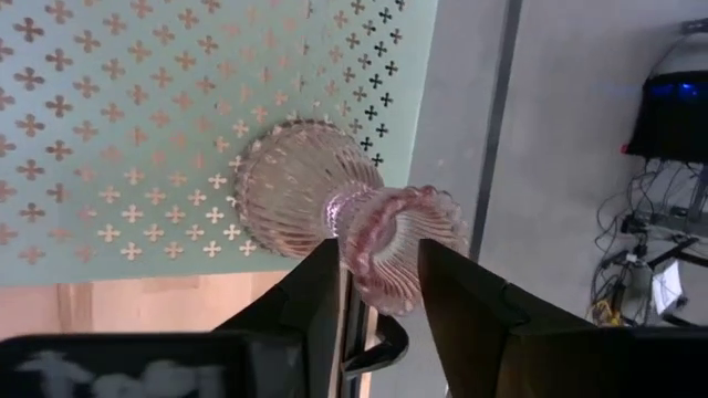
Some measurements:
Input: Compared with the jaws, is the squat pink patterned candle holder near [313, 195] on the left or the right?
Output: left
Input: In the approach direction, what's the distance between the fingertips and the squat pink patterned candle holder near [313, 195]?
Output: about 4.2 centimeters
